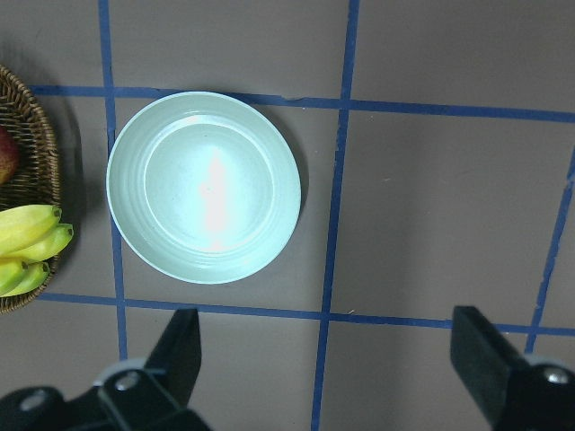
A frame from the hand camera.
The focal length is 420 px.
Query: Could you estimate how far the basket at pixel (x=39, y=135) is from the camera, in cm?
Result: About 42.2 centimetres from the camera.
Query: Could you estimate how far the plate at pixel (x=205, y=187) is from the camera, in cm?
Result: About 44.0 centimetres from the camera.
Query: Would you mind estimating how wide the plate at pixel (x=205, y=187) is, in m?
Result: It measures about 0.196 metres.
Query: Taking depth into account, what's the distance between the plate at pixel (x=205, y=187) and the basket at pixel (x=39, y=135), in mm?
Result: Best guess: 172 millimetres.
